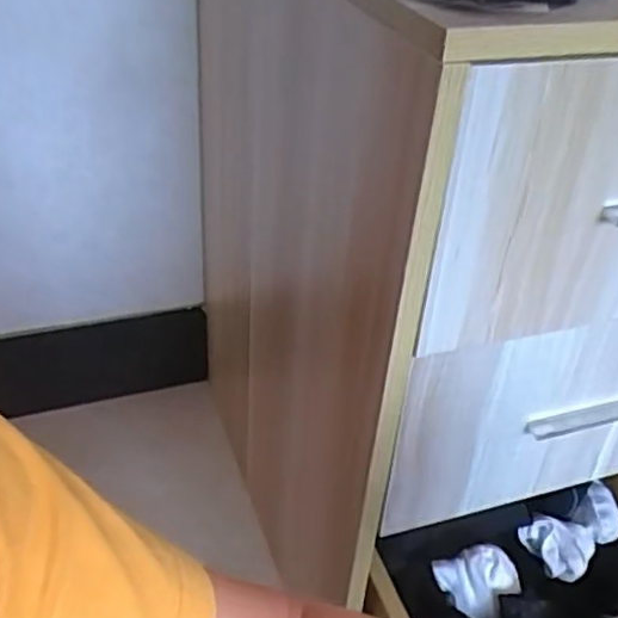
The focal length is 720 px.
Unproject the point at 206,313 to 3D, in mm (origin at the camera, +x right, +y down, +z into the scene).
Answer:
(-161, 7, 1139)

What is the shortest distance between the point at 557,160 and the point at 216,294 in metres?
0.73

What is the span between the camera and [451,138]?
396 millimetres

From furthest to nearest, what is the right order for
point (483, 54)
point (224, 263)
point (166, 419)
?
1. point (166, 419)
2. point (224, 263)
3. point (483, 54)

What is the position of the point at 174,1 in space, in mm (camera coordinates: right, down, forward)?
(-164, -375, 885)

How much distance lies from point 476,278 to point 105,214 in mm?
698

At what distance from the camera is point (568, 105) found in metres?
0.41

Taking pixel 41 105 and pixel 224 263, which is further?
pixel 224 263

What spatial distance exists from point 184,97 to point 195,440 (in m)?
0.53

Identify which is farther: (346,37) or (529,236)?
(346,37)

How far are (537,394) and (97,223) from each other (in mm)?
703

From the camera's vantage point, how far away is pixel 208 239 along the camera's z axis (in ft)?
3.47

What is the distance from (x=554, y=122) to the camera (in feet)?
1.34

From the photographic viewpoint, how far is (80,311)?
110.4cm

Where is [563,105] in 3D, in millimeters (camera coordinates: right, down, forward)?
(142, -114, 405)

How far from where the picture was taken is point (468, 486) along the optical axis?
58.2 centimetres

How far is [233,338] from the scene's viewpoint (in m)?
1.12

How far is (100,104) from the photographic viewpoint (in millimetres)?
943

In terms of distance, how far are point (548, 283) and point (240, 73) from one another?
1.592ft

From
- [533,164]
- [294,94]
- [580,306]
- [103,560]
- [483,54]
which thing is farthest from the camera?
[294,94]

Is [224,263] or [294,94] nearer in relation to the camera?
[294,94]

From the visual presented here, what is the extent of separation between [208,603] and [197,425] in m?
0.89

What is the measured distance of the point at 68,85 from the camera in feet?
3.00
